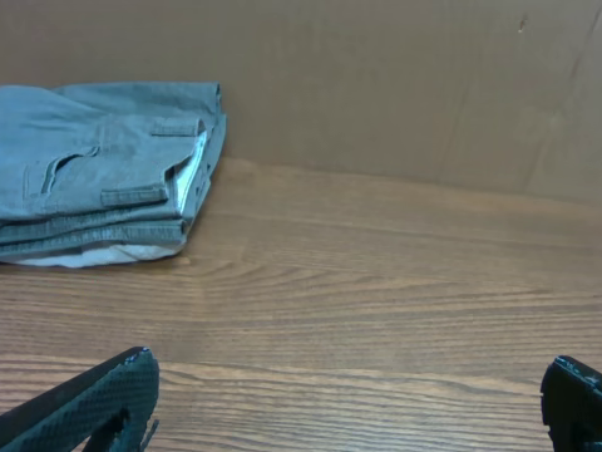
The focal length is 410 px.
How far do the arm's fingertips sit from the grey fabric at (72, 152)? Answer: 0.404 m.
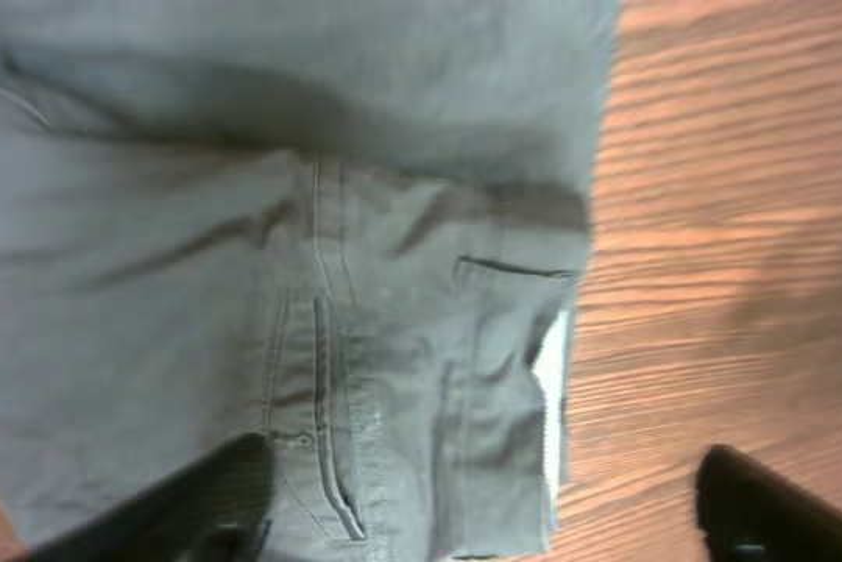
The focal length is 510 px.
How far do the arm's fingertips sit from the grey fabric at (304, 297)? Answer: 0.165 m.
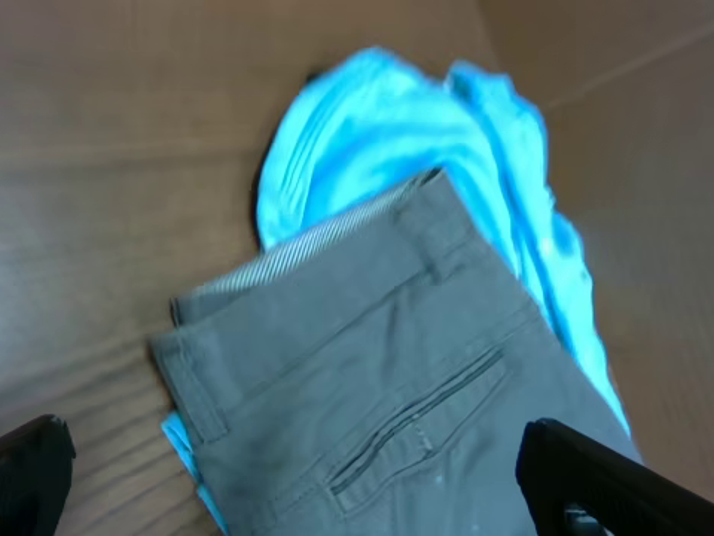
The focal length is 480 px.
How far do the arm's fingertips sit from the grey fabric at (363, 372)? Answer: 0.161 m.
